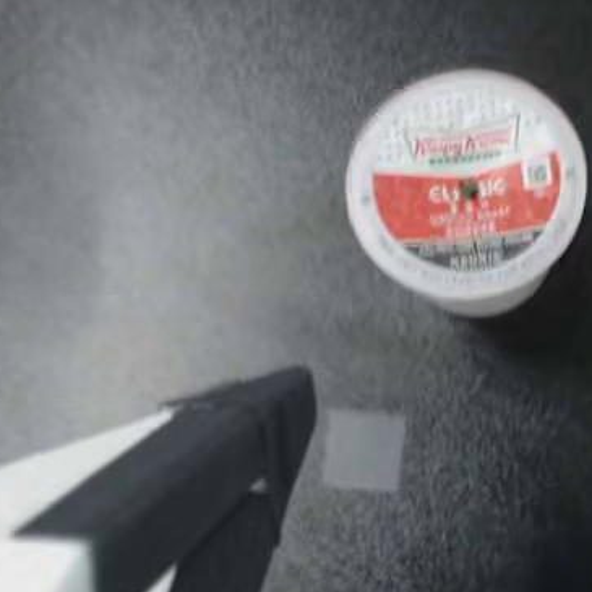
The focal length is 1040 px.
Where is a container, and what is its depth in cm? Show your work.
Location: (467, 164)
Edges: (398, 283), (535, 87)
Size in the image = √((535 − 398)² + (283 − 87)²) = 239 px
True size ≈ 5.7 cm
Distance = focal length × true size / size in the image = 1040 × 5.7 / 239 = 24.8 cm
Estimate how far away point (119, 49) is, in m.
0.27
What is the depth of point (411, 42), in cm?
26.2
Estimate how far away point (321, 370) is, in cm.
24.9
